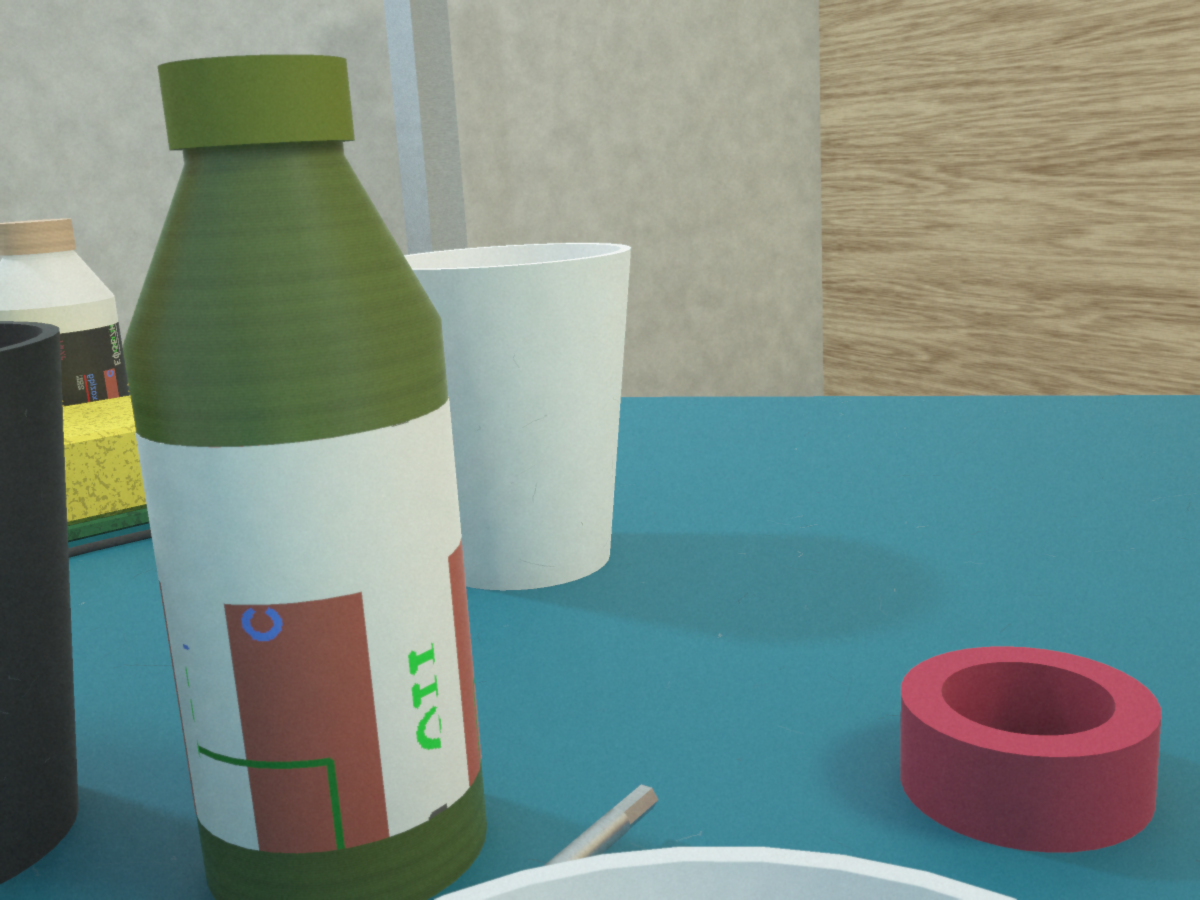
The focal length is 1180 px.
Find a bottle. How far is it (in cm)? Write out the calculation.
Location: (303, 502)
Edge pixels: (145, 495), (454, 465)
Size in pixels = sqrt((454 - 145)^2 + (495 - 465)^2) = 310 px
Actual size ≈ 5.1 cm
Depth = focal length * actual size / size in pixels = 1180 * 5.1 / 310 = 19.4 cm
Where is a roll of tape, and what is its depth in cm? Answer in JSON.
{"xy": [1025, 771], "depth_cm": 20.9}
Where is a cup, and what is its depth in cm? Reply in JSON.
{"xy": [532, 403], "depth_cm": 33.7}
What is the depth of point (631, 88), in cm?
305.2
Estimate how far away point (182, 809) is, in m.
0.244
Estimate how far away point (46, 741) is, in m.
0.226
